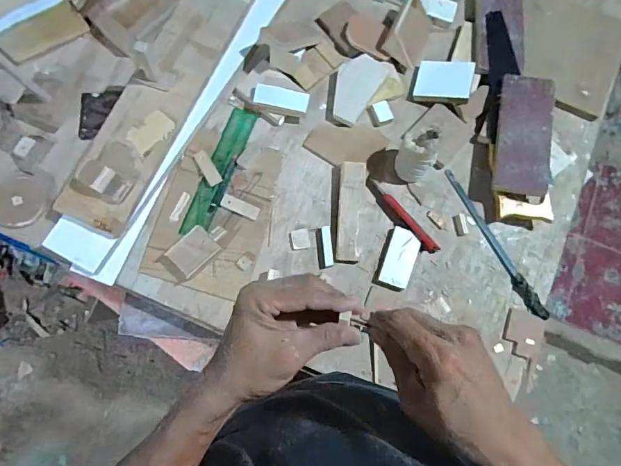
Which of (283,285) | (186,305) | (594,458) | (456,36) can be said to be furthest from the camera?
(594,458)

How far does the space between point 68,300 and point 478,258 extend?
1300mm

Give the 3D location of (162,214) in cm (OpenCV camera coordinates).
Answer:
(-25.0, -3.1, 69.6)

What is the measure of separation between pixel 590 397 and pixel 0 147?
5.699ft

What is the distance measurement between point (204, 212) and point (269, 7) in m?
0.403

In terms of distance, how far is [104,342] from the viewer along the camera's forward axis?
133.9 cm

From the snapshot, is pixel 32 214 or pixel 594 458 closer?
pixel 32 214

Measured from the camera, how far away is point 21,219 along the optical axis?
692 mm

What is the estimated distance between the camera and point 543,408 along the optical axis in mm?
1318

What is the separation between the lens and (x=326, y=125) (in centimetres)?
74.1

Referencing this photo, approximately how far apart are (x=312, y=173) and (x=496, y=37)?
438 millimetres

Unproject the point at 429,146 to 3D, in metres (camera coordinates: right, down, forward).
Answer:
(0.191, -0.137, 0.629)

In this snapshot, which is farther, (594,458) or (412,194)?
(594,458)

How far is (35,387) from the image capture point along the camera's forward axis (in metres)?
1.312

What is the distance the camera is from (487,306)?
0.686m

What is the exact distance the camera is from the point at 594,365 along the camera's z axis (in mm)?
1298

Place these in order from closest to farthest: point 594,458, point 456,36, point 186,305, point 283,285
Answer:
point 283,285 → point 186,305 → point 456,36 → point 594,458

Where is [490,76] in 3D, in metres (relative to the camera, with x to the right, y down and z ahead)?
(0.343, -0.296, 0.744)

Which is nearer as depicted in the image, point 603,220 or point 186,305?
point 186,305

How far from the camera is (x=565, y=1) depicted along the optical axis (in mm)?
779

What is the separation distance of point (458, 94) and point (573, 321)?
3.215 ft

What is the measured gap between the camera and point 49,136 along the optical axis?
721 mm

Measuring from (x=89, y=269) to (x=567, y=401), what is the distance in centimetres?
147.5
